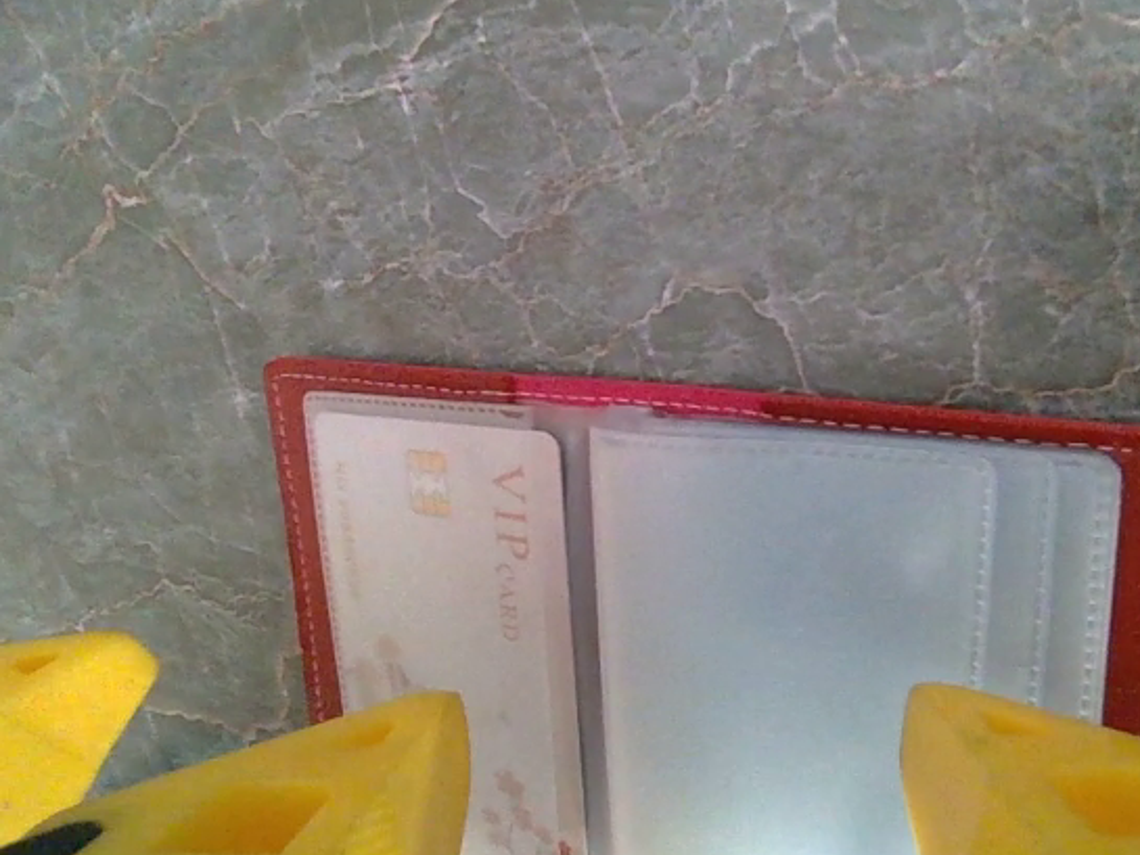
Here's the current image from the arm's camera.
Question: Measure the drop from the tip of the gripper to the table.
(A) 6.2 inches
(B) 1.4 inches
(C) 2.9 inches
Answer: B

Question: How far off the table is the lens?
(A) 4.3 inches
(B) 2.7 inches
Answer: A

